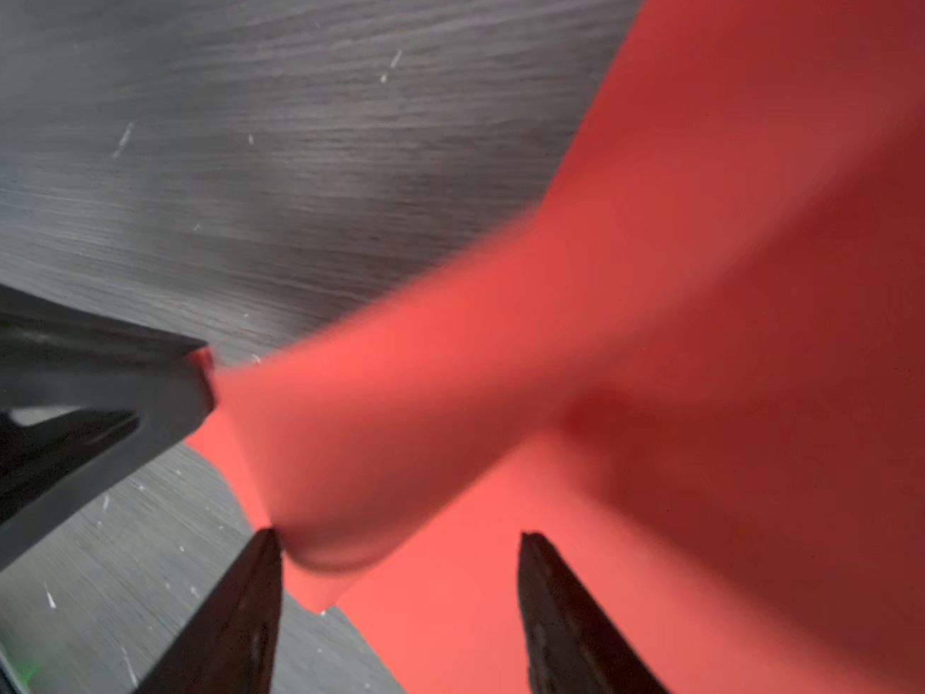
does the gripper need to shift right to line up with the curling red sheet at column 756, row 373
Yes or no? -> Yes.
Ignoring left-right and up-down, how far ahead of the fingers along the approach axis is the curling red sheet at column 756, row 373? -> About 10 mm.
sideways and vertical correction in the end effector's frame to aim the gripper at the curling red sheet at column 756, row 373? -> 67 mm to the right, 34 mm up.
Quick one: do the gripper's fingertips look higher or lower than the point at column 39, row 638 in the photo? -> Higher.
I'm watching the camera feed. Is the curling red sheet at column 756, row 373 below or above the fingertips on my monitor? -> Above.
